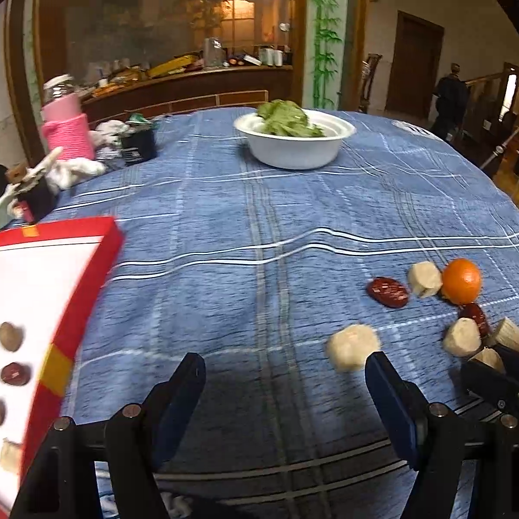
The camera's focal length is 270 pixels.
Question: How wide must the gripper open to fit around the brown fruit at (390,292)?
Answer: Maybe 1.9 cm.

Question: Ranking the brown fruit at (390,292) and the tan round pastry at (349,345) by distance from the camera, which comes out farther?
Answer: The brown fruit.

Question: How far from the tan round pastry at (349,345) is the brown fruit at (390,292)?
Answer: roughly 5.4 cm

